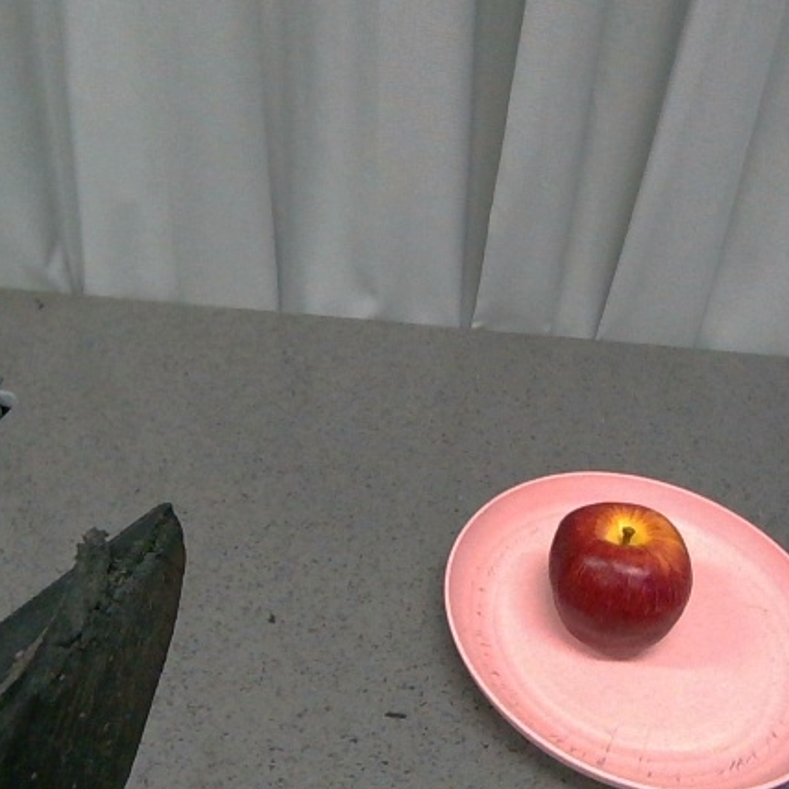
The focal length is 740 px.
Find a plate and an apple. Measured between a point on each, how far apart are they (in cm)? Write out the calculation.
Plate: pixel (723, 710), depth ≈ 39.6 cm
Apple: pixel (621, 570), depth ≈ 38.5 cm
Gap across the image ≈ 9.9 cm
Depth gap = 39.6 - 38.5 = 1.1 cm
Distance = sqrt(gap across the image^2 + depth gap^2) = sqrt(9.9^2 + 1.1^2) = 10.0 cm
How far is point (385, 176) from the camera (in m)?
0.68
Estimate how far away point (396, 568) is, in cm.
47.3
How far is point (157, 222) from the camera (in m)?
0.72
